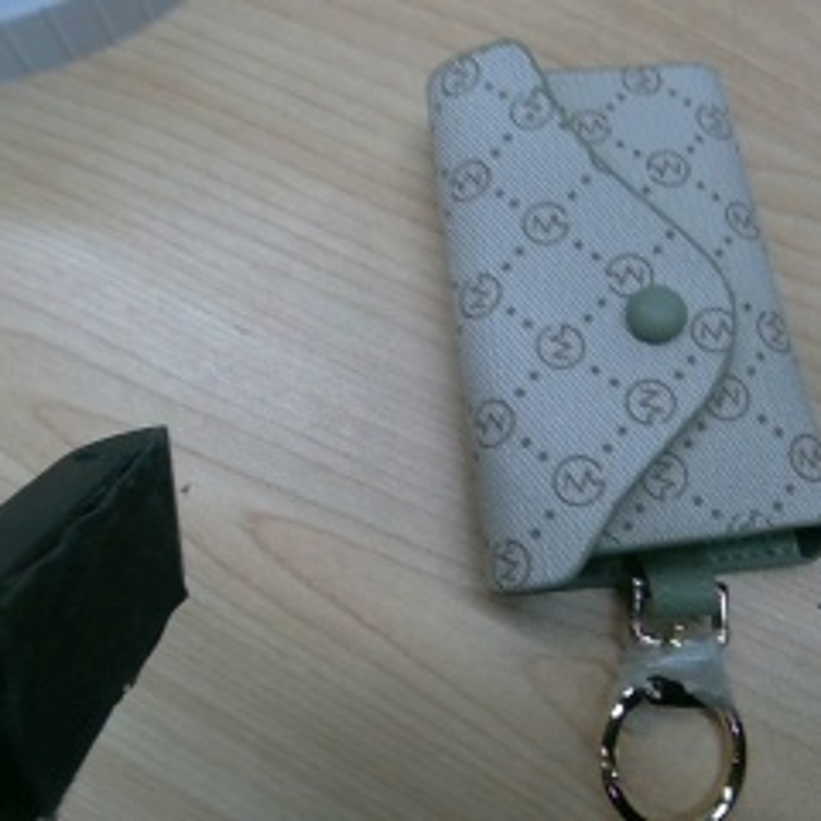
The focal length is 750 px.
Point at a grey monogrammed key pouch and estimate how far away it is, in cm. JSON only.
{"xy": [644, 432], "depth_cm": 12.4}
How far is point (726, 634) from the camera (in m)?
0.135
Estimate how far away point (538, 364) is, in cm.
12.9
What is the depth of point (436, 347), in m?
0.154
